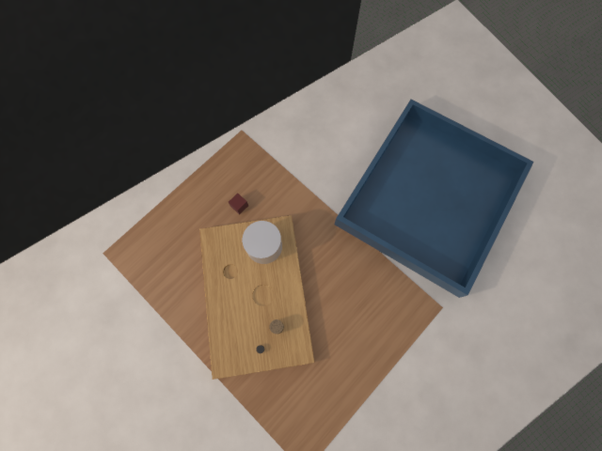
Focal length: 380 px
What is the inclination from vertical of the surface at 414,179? 90°.
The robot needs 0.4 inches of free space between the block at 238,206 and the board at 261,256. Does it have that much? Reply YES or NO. YES.
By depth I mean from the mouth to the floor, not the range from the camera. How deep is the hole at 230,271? 0.2 inches.
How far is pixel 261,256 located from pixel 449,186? 12.4 inches.
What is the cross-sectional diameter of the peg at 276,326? 0.7 inches.
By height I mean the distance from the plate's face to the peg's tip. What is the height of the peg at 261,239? 1.6 inches.
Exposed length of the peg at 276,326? 0.8 inches.
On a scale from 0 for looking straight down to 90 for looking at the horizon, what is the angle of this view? 17°.
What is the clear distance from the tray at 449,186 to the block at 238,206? 5.3 inches.
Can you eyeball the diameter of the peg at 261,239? 2.1 inches.
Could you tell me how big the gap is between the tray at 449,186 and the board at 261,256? 2.5 inches.
